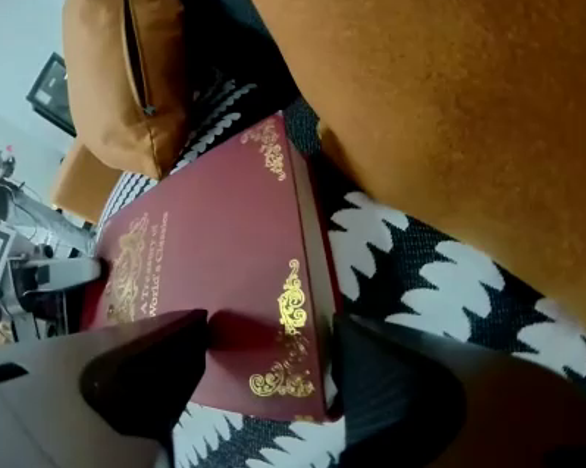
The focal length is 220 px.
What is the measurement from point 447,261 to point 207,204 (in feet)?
0.45

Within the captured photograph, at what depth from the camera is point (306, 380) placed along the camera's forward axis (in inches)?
3.13

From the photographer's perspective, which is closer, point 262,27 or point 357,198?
point 357,198

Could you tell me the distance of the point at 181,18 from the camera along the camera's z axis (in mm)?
193

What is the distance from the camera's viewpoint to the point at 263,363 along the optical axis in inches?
3.48

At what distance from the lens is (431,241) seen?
11.4cm

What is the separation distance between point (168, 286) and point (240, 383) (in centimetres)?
6.8

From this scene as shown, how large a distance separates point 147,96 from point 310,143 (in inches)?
7.14

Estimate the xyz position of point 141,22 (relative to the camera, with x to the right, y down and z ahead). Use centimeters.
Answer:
(-17.1, -24.0, 15.3)

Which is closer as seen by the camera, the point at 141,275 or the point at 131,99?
the point at 141,275

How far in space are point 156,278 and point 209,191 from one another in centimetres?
6.4

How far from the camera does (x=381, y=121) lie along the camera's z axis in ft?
0.27

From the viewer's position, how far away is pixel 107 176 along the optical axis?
521 millimetres

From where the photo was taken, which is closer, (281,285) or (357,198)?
(281,285)

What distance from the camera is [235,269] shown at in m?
0.11

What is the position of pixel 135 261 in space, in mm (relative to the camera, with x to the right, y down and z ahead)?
(-109, 22, 134)

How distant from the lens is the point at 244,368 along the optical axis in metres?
0.09
